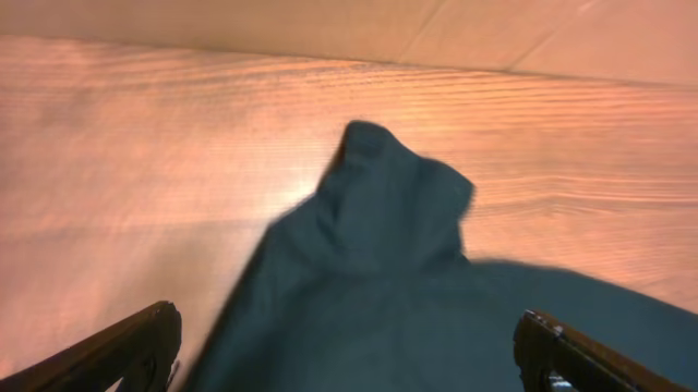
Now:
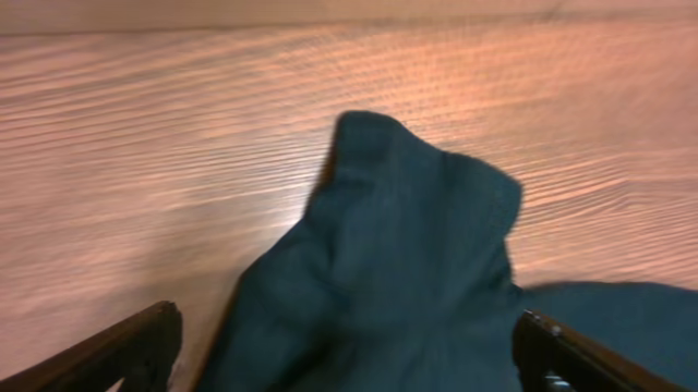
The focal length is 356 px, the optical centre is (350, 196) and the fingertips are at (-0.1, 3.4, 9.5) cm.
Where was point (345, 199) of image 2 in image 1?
[348, 180]
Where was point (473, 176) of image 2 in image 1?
[440, 176]
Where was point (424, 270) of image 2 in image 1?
[400, 236]
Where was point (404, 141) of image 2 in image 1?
[393, 145]
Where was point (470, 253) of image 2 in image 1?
[433, 228]
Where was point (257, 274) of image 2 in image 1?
[282, 222]
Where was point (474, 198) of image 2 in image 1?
[440, 191]
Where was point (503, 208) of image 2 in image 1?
[459, 200]
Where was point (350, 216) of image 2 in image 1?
[351, 192]
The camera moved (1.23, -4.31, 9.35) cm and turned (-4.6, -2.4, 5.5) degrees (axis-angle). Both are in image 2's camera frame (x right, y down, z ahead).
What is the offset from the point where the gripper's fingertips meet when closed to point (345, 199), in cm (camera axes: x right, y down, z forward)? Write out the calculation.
Match in image 1: (348, 180)
Lens distortion: small
With the camera's turn undone = (348, 180) rotated by (4.6, 2.4, -5.5) degrees = (360, 151)
Disparity in y = 151 − 199 = -48 px
Pixels from centre = 151 − 196 = -45 px
Depth = (focal length × move down − pixels from centre × move ahead) ÷ disparity = (356 × (-4.31) − (-45) × 9.35) ÷ (-48) = (-1534.36 − (-420.75)) ÷ (-48) = -1113.61 ÷ (-48) = 23.2 cm
Right of the camera = (x − centre x) × depth ÷ focal length = (345 − 350) × 23.2 ÷ 356 = -0.3 cm
Down from the camera = (y − centre y) × depth ÷ focal length = (199 − 196) × 23.2 ÷ 356 = 0.2 cm
Offset = (right, down, depth) − fingertips = (-0.3, 0.2, 23.2) − (-0.1, 3.4, 9.5) = (-0.2, -3.2, 13.7) cm
Between the fingers? no
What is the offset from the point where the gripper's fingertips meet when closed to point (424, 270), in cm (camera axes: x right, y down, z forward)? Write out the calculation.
Match in image 1: (400, 236)
Lens distortion: small
With the camera's turn undone = (400, 236) rotated by (4.6, 2.4, -5.5) degrees = (417, 202)
Disparity in y = 202 − 270 = -68 px
Pixels from centre = 202 − 196 = 6 px
Depth = (focal length × move down − pixels from centre × move ahead) ÷ disparity = (356 × (-4.31) − 6 × 9.35) ÷ (-68) = (-1534.36 − 56.1) ÷ (-68) = -1590.46 ÷ (-68) = 23.4 cm
Right of the camera = (x − centre x) × depth ÷ focal length = (424 − 350) × 23.4 ÷ 356 = 4.9 cm
Down from the camera = (y − centre y) × depth ÷ focal length = (270 − 196) × 23.4 ÷ 356 = 4.9 cm
Offset = (right, down, depth) − fingertips = (4.9, 4.9, 23.4) − (-0.1, 3.4, 9.5) = (5.0, 1.5, 13.9) cm
Between the fingers? no
